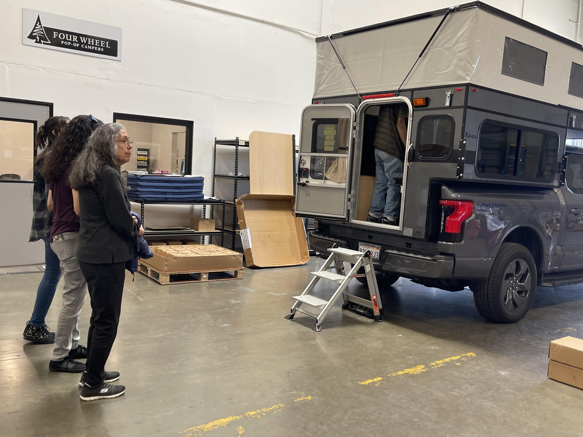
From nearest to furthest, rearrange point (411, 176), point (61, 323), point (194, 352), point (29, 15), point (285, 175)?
point (61, 323) < point (194, 352) < point (411, 176) < point (29, 15) < point (285, 175)

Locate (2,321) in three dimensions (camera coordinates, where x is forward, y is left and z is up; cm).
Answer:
(466, 276, -99)

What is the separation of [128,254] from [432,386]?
96.4 inches

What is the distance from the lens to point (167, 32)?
7.98m

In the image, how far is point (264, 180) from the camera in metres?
8.23

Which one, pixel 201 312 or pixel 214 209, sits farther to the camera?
pixel 214 209

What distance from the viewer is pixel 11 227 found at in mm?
6965

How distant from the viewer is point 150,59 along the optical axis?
25.9ft

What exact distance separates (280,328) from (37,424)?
2.46m

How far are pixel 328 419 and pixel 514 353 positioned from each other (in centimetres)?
232

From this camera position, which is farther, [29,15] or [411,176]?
[29,15]

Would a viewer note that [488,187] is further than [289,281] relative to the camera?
No

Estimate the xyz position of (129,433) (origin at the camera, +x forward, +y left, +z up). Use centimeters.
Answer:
(282, 94, -124)

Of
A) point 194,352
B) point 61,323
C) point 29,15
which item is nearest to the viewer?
point 61,323

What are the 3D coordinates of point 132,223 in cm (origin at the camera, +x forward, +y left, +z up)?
(302, 98, -3)

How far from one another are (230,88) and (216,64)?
1.57 ft

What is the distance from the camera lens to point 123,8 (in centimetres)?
751

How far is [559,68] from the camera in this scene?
5.56m

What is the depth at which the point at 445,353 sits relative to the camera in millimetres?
4480

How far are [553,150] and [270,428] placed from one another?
15.1ft

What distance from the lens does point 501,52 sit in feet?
16.0

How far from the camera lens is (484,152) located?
4.87 meters

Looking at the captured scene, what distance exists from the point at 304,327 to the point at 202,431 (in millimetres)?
2203
